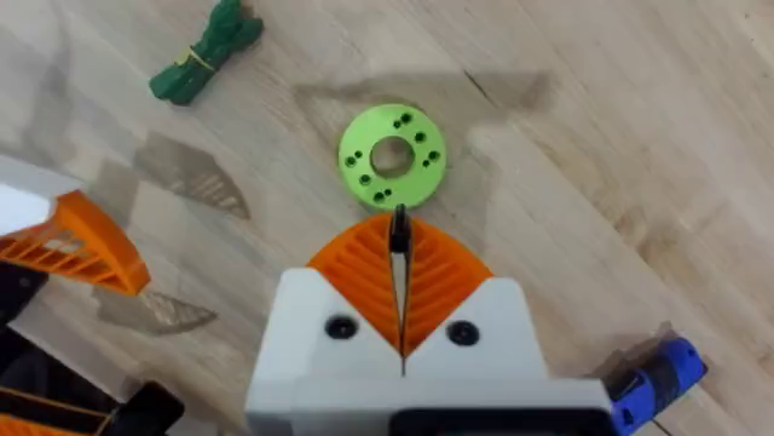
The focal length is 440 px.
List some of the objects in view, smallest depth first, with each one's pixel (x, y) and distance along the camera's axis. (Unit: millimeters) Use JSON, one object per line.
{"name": "dark green bundle", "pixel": [230, 29], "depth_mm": 332}
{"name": "green plastic ring", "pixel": [427, 171], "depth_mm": 368}

